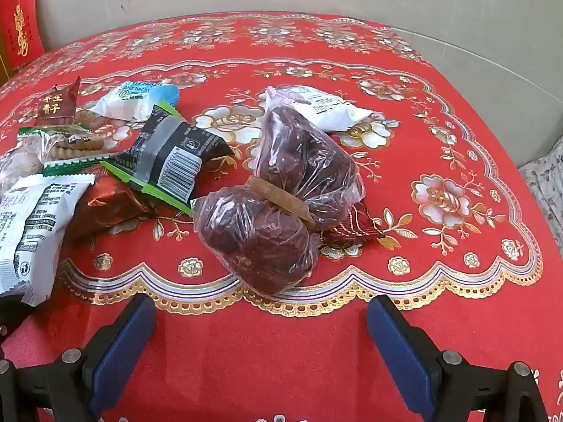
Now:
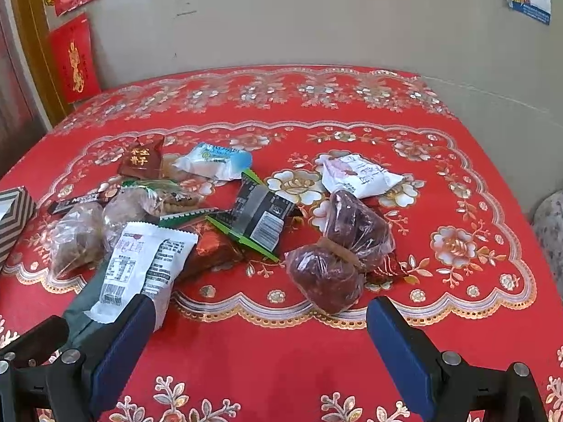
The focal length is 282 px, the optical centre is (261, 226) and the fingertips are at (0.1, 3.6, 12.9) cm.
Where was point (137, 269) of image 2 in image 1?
[17, 221]
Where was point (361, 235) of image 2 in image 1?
[313, 173]
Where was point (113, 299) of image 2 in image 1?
out of view
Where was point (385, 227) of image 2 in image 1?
[350, 164]
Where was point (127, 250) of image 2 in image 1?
[10, 204]
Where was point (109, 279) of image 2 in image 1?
out of view
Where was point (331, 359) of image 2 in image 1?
[270, 361]
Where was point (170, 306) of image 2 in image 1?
[57, 280]
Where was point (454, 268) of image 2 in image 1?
[446, 228]
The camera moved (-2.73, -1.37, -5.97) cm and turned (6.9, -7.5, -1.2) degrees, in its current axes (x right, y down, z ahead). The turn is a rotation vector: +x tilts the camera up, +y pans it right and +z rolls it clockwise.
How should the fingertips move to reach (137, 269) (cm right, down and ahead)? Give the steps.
In image 1: (17, 221)
Lens distortion: too large to triangulate
Depth by eye: about 17.0 cm
Right of the camera: about -8.0 cm
Down from the camera: about 2.8 cm
From the fingertips = (right, down, depth) - fingertips = (-8.0, 2.8, 17.0) - (0.1, 3.6, 12.9) = (-8.1, -0.8, 4.1) cm
Between the fingers? no
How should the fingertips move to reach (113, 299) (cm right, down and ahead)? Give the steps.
In image 1: out of view, so can't triangulate
Depth by eye: about 16.1 cm
Right of the camera: about -9.6 cm
Down from the camera: about 4.8 cm
From the fingertips = (right, down, depth) - fingertips = (-9.6, 4.8, 16.1) - (0.1, 3.6, 12.9) = (-9.7, 1.2, 3.2) cm
Between the fingers? no
